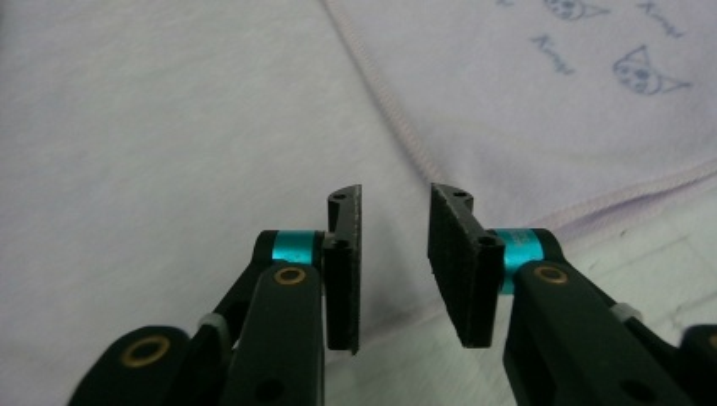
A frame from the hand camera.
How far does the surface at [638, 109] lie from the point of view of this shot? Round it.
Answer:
Estimated at 16 cm.
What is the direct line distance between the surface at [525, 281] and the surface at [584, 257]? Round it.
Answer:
8 cm
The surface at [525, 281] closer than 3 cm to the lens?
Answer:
No
